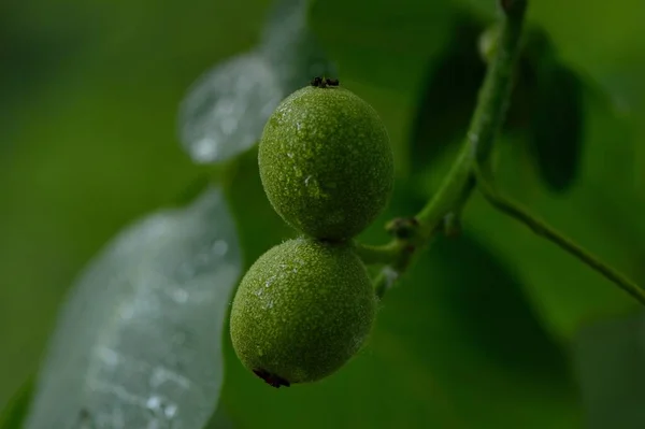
### Looking at the green walnut at pixel (327,162), how wide is it, in m? Leave out the unit.
0.029

### How wide do my fingers need to spread to hold the lower green walnut at pixel (302,312), in m? Leave out the unit.
0.029

### Camera distance of the green walnut at pixel (327,162), in m? Leave out the unit.
0.292

### What distance separates the lower green walnut at pixel (302,312) from the camera, in m? Leave out the unit.
0.284

